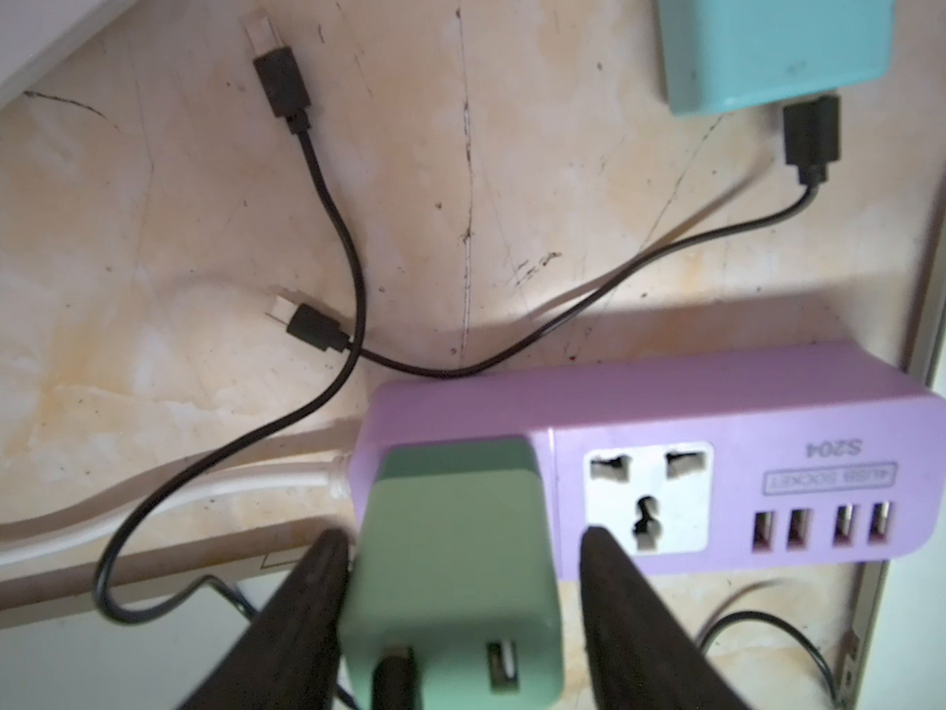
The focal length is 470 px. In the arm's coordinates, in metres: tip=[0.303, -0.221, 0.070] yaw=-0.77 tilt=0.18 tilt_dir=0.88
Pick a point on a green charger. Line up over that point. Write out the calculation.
Green charger: pixel (450, 606)
Spot straight below the gripper: (458, 553)
Gap right in the image ≈ -0.001 m
Gap up in the image ≈ 0.004 m
Image right, in the arm's axes = (cos(yaw), sin(yaw)) = (cos(-0.77), sin(-0.77)) = (0.718, -0.696)
Image up, in the arm's axes = (-sin(yaw), cos(yaw)) = (0.696, 0.718)
Move = gap right × image right + gap up × image up = -0.001 × (0.718, -0.696) + 0.004 × (0.696, 0.718) = (0.002, 0.004) m
Goal = tip + move = (0.303, -0.221) + (0.002, 0.004) = (0.305, -0.217) m
Length of the move = √(0.002² + 0.004²) = 0.004 m
Lined up before moving (within 0.02 m)? 0.004 < 0.02, so yes
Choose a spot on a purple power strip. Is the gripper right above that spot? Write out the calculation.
Purple power strip: pixel (724, 404)
Spot straight below the gripper: (458, 553)
Gap right in the image ≈ 0.069 m
Gap up in the image ≈ 0.014 m
Image right, in the arm's axes = (cos(yaw), sin(yaw)) = (cos(-0.77), sin(-0.77)) = (0.718, -0.696)
Image up, in the arm's axes = (-sin(yaw), cos(yaw)) = (0.696, 0.718)
Move = gap right × image right + gap up × image up = 0.069 × (0.718, -0.696) + 0.014 × (0.696, 0.718) = (0.059, -0.038) m
Goal = tip + move = (0.303, -0.221) + (0.059, -0.038) = (0.362, -0.259) m
Length of the move = √(0.059² + (-0.038)²) = 0.070 m
Lined up (within 0.02 m)? 0.070 ≥ 0.02, so no
